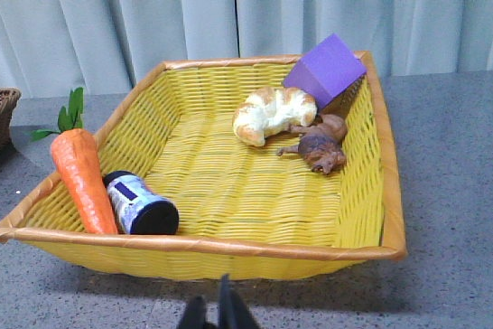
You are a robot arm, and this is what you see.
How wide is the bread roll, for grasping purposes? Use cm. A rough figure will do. It measures about 6 cm.
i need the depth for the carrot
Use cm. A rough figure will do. That's 38 cm.
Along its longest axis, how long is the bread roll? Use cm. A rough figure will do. Best guess, 9 cm.
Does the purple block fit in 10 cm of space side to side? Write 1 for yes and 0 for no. 1
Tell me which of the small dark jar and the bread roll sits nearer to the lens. The small dark jar is nearer the lens.
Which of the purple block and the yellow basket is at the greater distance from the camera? It's the purple block.
